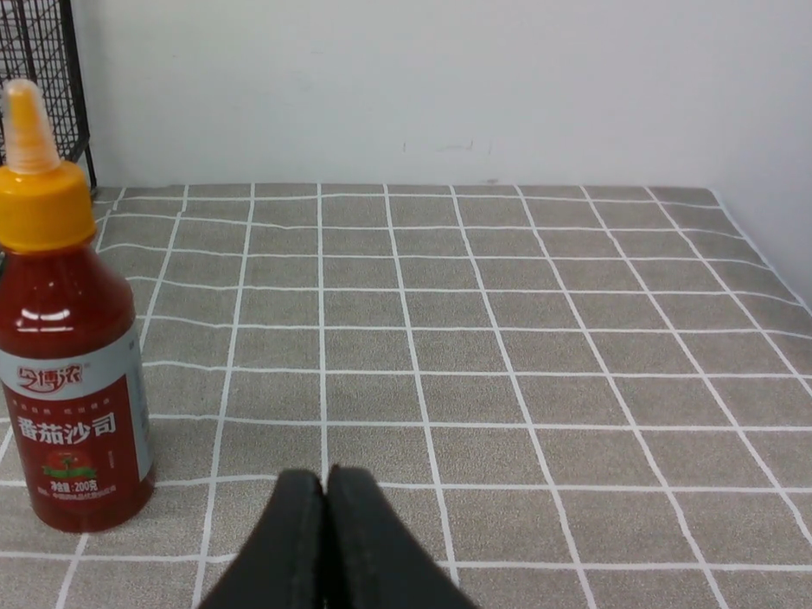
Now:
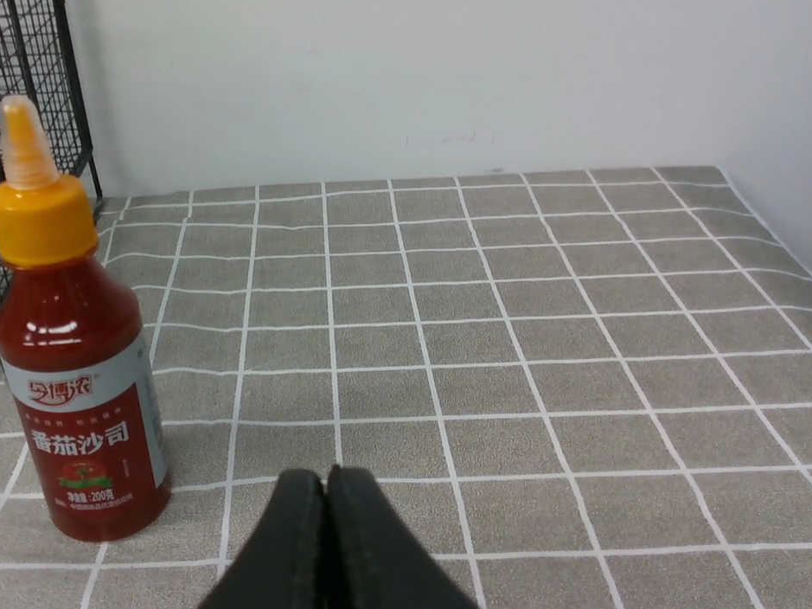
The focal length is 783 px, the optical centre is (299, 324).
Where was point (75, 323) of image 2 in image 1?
[68, 312]
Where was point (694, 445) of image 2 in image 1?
[677, 463]
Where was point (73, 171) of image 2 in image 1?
[70, 158]
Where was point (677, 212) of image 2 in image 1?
[668, 232]
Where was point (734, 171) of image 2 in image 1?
[727, 194]
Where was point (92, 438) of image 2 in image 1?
[79, 427]
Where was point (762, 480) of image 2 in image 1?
[741, 501]
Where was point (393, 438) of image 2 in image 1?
[378, 442]
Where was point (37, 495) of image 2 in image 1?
[19, 482]
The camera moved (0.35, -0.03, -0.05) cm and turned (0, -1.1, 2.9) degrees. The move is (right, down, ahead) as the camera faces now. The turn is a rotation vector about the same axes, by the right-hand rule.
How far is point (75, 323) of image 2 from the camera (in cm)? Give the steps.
Same point in image 1: (68, 312)
Lens distortion: small
Corrected for the turn = (68, 312) rotated by (0, 1.1, -2.9) degrees = (84, 323)
Disparity in x = 84 - 75 = 9 px, too small to triangulate
Depth by eye: about 27.4 cm
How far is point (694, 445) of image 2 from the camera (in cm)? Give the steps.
Same point in image 1: (677, 463)
Lens distortion: small
Corrected for the turn = (677, 463) rotated by (0, 1.1, -2.9) degrees = (702, 444)
Disparity in x = 702 - 694 = 8 px, too small to triangulate
Depth by eye: about 35.7 cm
